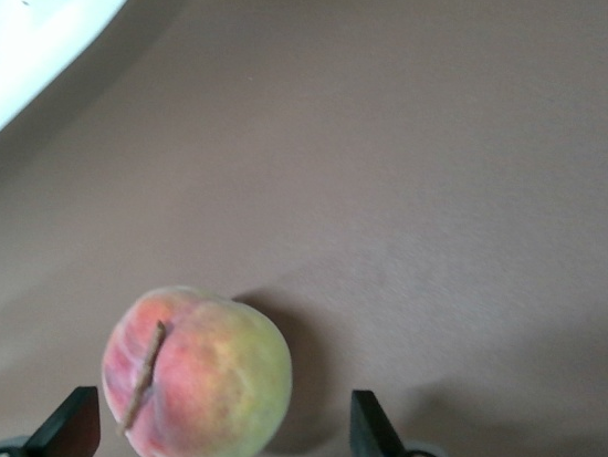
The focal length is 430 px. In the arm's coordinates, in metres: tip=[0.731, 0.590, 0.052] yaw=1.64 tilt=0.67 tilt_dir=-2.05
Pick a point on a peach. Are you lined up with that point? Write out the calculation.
Peach: pixel (211, 407)
Where the gripper would land if lowered vertically: (228, 398)
Gap right in the picture ≈ 0.002 m
Gap up in the picture ≈ -0.001 m
Picture right, in the arm's axes = (cos(yaw), sin(yaw)) = (cos(1.64), sin(1.64)) = (-0.069, 0.998)
Picture up, in the arm's axes = (-sin(yaw), cos(yaw)) = (-0.998, -0.069)
Move = gap right × picture right + gap up × picture up = 0.002 × (-0.069, 0.998) + (-0.001) × (-0.998, -0.069) = (0.001, 0.002) m
Goal = tip + move = (0.731, 0.590) + (0.001, 0.002) = (0.732, 0.592) m
Length of the move = √(0.001² + 0.002²) = 0.002 m
Lined up (within 0.02 m)? 0.002 < 0.02, so yes
